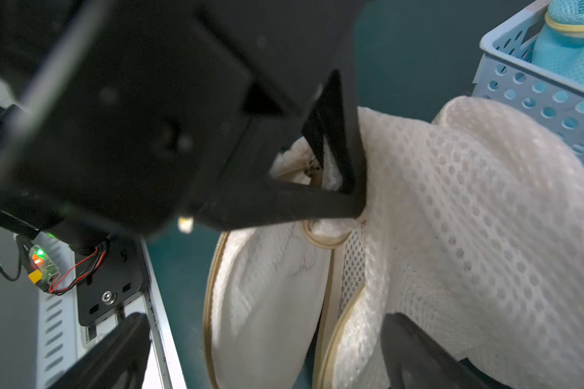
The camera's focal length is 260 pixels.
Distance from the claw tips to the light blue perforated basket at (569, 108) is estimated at 30 cm.
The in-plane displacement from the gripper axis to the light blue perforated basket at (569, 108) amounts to 26 cm to the right and 4 cm up.
